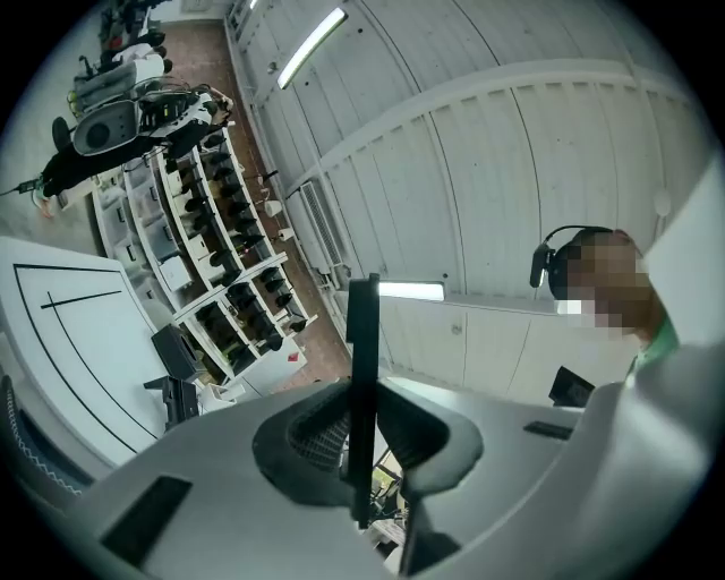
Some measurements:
- How distant is the surface at x=274, y=210 from the surface at x=420, y=210?
- 1.85 m
- whats closer to the camera the surface at x=420, y=210 or the surface at x=486, y=221
- the surface at x=486, y=221
- How much is the distance from the surface at x=437, y=244 to the surface at x=496, y=162?
- 0.96 m
- Depth to the surface at x=437, y=244, please.
- 1.72 m
- Say the depth of the surface at x=395, y=321.
- 2.86 m
- Work out how far the surface at x=496, y=162 is from the camera's viewpoint.
- 0.97 m
- What's the camera depth reading for the surface at x=279, y=323?
- 2.22 m
